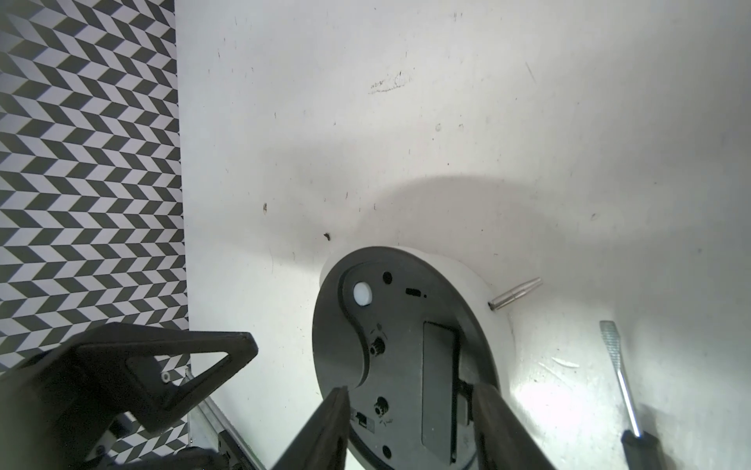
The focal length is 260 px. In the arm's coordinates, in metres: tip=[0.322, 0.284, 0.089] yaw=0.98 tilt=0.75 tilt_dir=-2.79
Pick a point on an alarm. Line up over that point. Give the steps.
Alarm: at (406, 346)
Going straight down, the gripper lands at: (419, 364)
Gap right in the image ≈ -0.008 m
Gap up in the image ≈ 0.006 m
Image right, in the arm's axes = (cos(yaw), sin(yaw)) = (cos(0.98), sin(0.98)) = (0.557, 0.830)
Image up, in the arm's axes = (-sin(yaw), cos(yaw)) = (-0.830, 0.557)
Move = gap right * image right + gap up * image up = -0.008 * (0.557, 0.830) + 0.006 * (-0.830, 0.557) = (-0.009, -0.003) m
New position = tip + move = (0.322, 0.284) + (-0.009, -0.003) = (0.313, 0.281) m
Distance to move = sqrt((-0.009)^2 + (-0.003)^2) = 0.009 m
Lined up before the move (within 0.02 m)? 0.009 < 0.02, so yes
